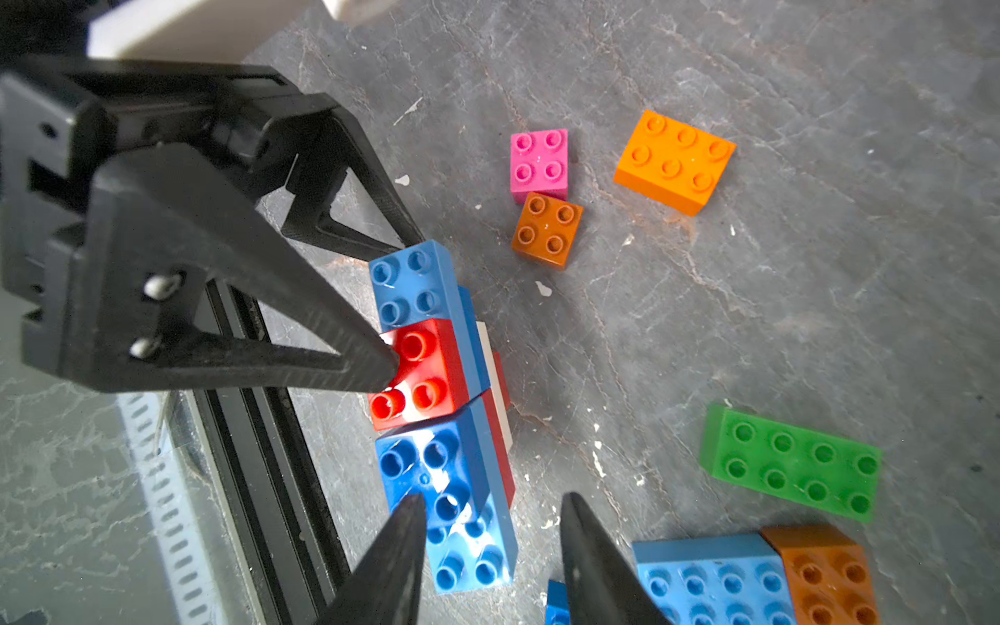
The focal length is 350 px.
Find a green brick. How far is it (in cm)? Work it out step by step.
Pixel: (810, 467)
Edges: (781, 496), (799, 428)
Apparent span = √((799 − 781)² + (496 − 428)²) = 70 px
True span ≈ 3.0 cm
Distance = focal length × true span / apparent span = 350 × 3.0 / 70 = 15.0 cm
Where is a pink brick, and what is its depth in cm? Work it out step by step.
Pixel: (539, 150)
Edges: (538, 132), (539, 192)
Apparent span = √((539 − 538)² + (192 − 132)²) = 60 px
True span ≈ 3.2 cm
Distance = focal length × true span / apparent span = 350 × 3.2 / 60 = 18.7 cm
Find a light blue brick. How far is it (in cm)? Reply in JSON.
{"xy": [470, 550], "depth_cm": 13.0}
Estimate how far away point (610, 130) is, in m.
0.206
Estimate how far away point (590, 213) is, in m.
0.206
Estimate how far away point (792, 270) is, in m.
0.182
